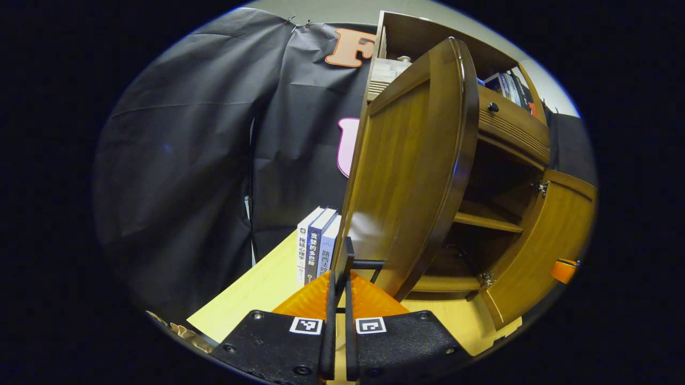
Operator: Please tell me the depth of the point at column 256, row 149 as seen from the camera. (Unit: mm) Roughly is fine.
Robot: 565 millimetres
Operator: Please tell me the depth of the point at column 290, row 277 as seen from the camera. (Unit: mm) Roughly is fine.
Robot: 478 millimetres
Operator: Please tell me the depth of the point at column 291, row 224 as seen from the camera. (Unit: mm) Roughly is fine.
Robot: 746 millimetres
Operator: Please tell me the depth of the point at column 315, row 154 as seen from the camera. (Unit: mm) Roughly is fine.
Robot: 673 millimetres
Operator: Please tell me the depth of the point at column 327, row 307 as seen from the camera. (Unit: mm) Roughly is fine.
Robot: 81 millimetres
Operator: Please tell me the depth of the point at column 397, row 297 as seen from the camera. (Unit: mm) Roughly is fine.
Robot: 109 millimetres
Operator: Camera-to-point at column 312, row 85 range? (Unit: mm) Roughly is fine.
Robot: 568 millimetres
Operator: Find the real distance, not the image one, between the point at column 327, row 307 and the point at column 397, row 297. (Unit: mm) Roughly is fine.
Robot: 63 millimetres
